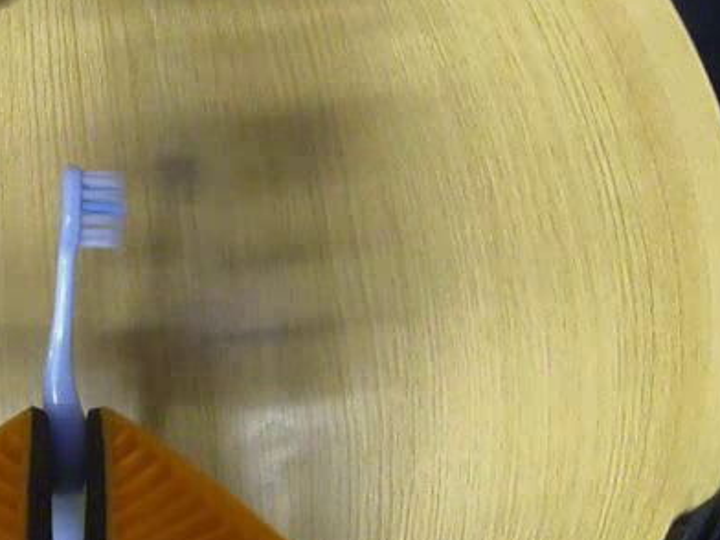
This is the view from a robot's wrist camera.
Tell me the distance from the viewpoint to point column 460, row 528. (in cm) about 22.4 centimeters
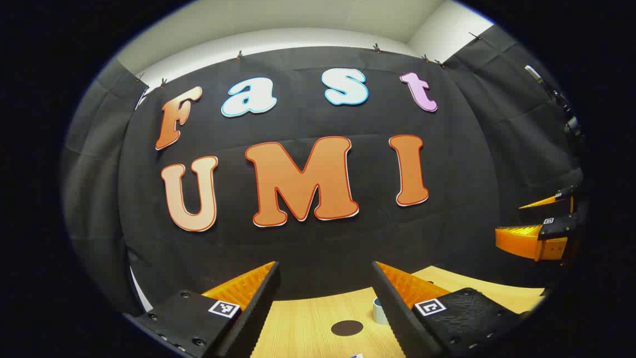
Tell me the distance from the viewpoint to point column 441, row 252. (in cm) about 60.2 centimeters
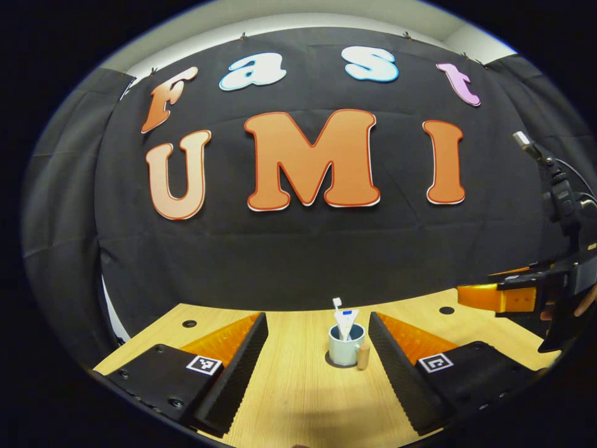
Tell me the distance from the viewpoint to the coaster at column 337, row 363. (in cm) about 35.2 centimeters
